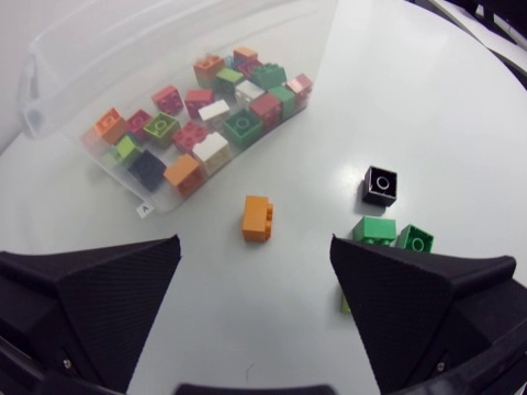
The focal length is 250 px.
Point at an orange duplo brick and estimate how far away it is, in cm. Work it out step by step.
Position in the image: (182, 173)
Edge pixels: (172, 186), (198, 162)
Apparent span = √((198 - 172)² + (186 - 162)²) = 35 px
Real span ≈ 3.2 cm
Depth = focal length × real span / apparent span = 250 × 3.2 / 35 = 22.9 cm
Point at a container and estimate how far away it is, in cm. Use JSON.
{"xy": [136, 54], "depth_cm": 9.5}
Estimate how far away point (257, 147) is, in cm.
27.6
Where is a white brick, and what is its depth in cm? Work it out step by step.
Position in the image: (212, 149)
Edge pixels: (201, 162), (226, 141)
Apparent span = √((226 - 201)² + (162 - 141)²) = 33 px
Real span ≈ 3.1 cm
Depth = focal length × real span / apparent span = 250 × 3.1 / 33 = 23.5 cm
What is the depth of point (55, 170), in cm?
28.2
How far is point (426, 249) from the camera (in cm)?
18.7
